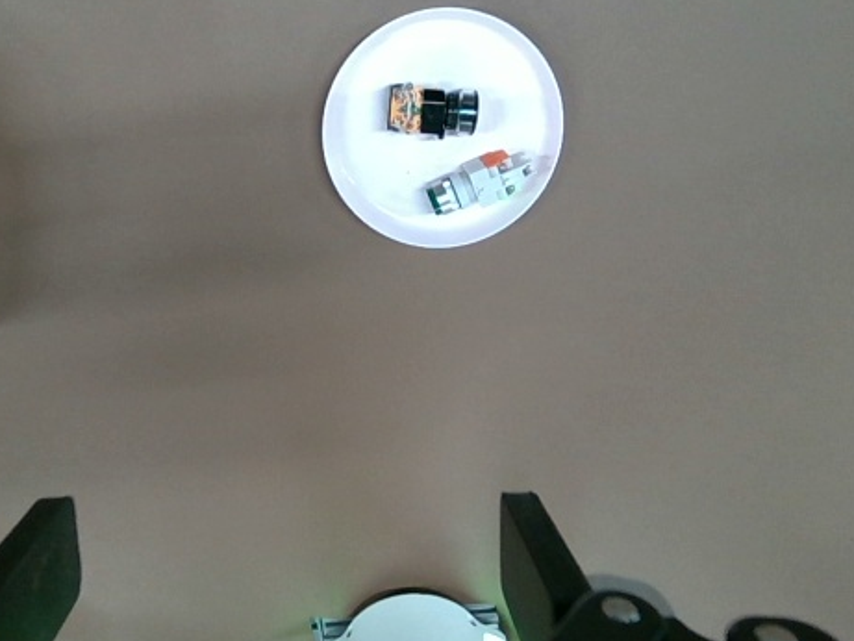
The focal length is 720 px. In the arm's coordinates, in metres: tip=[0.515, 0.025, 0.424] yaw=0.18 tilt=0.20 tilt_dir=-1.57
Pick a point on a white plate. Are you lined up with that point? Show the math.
White plate: pixel (358, 162)
Where the gripper would land: (335, 157)
Gap right in the picture ≈ 0.017 m
Gap up in the picture ≈ -0.005 m
Picture right, in the arm's axes = (cos(yaw), sin(yaw)) = (cos(0.18), sin(0.18)) = (0.984, 0.179)
Picture up, in the arm's axes = (-sin(yaw), cos(yaw)) = (-0.179, 0.984)
Move = gap right × picture right + gap up × picture up = 0.017 × (0.984, 0.179) + (-0.005) × (-0.179, 0.984) = (0.018, -0.002) m
New position = tip + move = (0.515, 0.025) + (0.018, -0.002) = (0.533, 0.023) m
Distance to move = √(0.018² + (-0.002)²) = 0.018 m
Lined up (within 0.02 m)? 0.018 < 0.02, so yes
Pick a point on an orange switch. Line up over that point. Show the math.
Orange switch: pixel (428, 112)
Where the gripper would land: (335, 157)
Gap right in the picture ≈ 0.070 m
Gap up in the picture ≈ 0.037 m
Picture right, in the arm's axes = (cos(yaw), sin(yaw)) = (cos(0.18), sin(0.18)) = (0.984, 0.179)
Picture up, in the arm's axes = (-sin(yaw), cos(yaw)) = (-0.179, 0.984)
Move = gap right × picture right + gap up × picture up = 0.070 × (0.984, 0.179) + 0.037 × (-0.179, 0.984) = (0.062, 0.049) m
New position = tip + move = (0.515, 0.025) + (0.062, 0.049) = (0.577, 0.074) m
Distance to move = √(0.062² + 0.049²) = 0.079 m
Lined up before the move (within 0.02 m)? 0.079 ≥ 0.02, so no
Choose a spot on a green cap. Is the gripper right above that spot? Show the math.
Green cap: pixel (480, 184)
Where the gripper would land: (335, 157)
Gap right in the picture ≈ 0.111 m
Gap up in the picture ≈ -0.019 m
Picture right, in the arm's axes = (cos(yaw), sin(yaw)) = (cos(0.18), sin(0.18)) = (0.984, 0.179)
Picture up, in the arm's axes = (-sin(yaw), cos(yaw)) = (-0.179, 0.984)
Move = gap right × picture right + gap up × picture up = 0.111 × (0.984, 0.179) + (-0.019) × (-0.179, 0.984) = (0.113, 0.001) m
New position = tip + move = (0.515, 0.025) + (0.113, 0.001) = (0.628, 0.026) m
Distance to move = √(0.113² + 0.001²) = 0.113 m
Lined up (within 0.02 m)? 0.113 ≥ 0.02, so no
